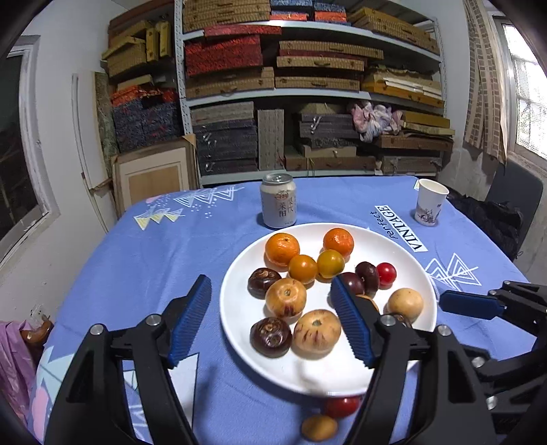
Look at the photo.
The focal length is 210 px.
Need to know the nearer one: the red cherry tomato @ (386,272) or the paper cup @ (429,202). The red cherry tomato
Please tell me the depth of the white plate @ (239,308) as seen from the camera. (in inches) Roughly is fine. 9 in
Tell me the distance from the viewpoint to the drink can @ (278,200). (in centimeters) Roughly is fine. 36 cm
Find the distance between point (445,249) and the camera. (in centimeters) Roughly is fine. 29 cm
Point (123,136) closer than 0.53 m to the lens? No
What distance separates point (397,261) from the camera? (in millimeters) 260 mm
